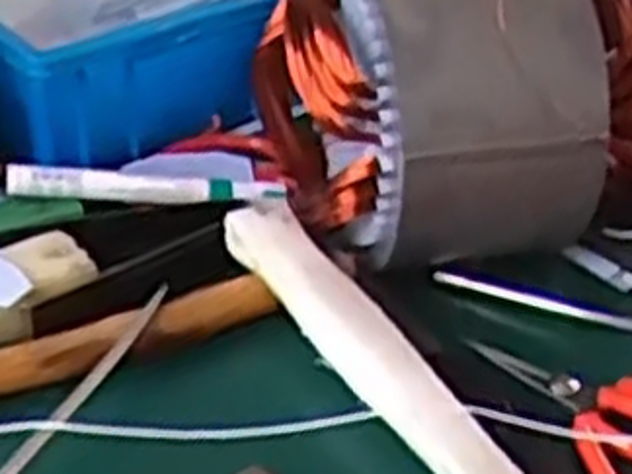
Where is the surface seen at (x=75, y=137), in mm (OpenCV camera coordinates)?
(-123, -51, 708)

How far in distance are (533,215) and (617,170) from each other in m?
0.05

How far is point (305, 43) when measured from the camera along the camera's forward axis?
0.61m

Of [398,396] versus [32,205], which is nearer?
[398,396]

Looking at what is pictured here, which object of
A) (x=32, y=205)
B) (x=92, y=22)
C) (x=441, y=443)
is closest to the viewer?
(x=441, y=443)

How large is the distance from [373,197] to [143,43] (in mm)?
166

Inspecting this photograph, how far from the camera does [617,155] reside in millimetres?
631

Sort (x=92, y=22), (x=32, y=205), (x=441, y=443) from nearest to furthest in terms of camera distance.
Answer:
(x=441, y=443) → (x=32, y=205) → (x=92, y=22)

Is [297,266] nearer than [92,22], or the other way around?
[297,266]

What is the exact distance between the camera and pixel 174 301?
618 millimetres

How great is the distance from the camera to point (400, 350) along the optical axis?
0.58 meters

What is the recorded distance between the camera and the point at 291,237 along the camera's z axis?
625 millimetres

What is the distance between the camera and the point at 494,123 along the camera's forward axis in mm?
594

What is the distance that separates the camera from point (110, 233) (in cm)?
64.3

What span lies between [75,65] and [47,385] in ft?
0.59

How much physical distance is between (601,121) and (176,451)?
23.8 centimetres

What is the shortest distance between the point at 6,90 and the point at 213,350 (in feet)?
0.62

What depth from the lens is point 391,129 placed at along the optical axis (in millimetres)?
592

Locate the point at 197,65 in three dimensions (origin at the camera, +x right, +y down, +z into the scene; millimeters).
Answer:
(-63, -93, 740)

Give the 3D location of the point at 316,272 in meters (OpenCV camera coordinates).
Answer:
(0.001, 0.016, 0.613)

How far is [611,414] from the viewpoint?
57.5 cm

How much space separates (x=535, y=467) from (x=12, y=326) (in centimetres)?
23.4
